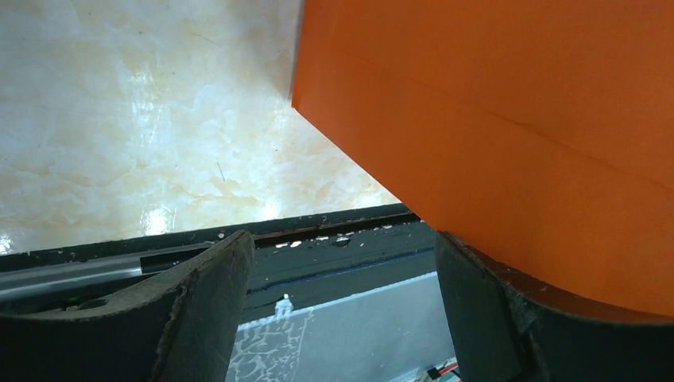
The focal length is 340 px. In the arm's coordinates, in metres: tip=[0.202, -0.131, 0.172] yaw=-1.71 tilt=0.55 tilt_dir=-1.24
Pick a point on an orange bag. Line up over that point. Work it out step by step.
Orange bag: at (494, 103)
Spot straight below the gripper: (243, 106)
Error right in the picture ≈ 0.045 m
Error up in the picture ≈ 0.060 m
Picture right, in the arm's axes = (cos(yaw), sin(yaw)) = (cos(-1.71), sin(-1.71)) = (-0.139, -0.990)
Picture up, in the arm's axes = (-sin(yaw), cos(yaw)) = (0.990, -0.139)
Move = error right * picture right + error up * picture up = 0.045 * (-0.139, -0.990) + 0.060 * (0.990, -0.139) = (0.053, -0.053) m
Goal = tip + move = (0.202, -0.131) + (0.053, -0.053) = (0.255, -0.184) m
Length of the move = sqrt(0.053^2 + (-0.053)^2) = 0.075 m
Lined up to begin with (within 0.02 m)? 0.075 >= 0.02, so no
